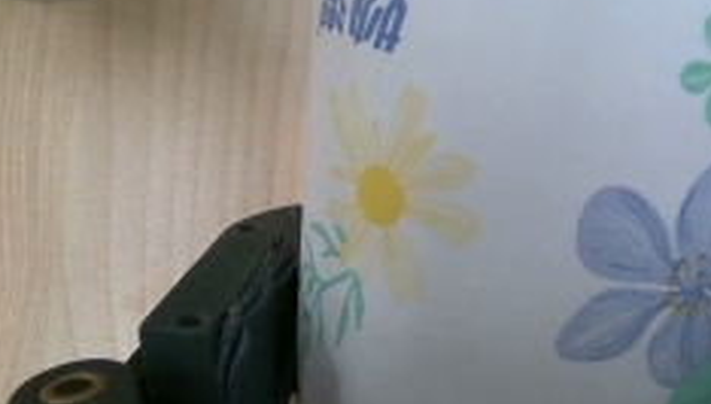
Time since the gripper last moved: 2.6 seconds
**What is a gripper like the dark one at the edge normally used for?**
It is normally used for grasping and holding objects.

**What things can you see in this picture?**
I can see a white surface printed with flowers, a dark gripper-like part, and a light wood-grain surface.

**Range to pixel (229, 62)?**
19.5 centimeters

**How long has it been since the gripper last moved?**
It has been 2.6 seconds since the gripper last moved.

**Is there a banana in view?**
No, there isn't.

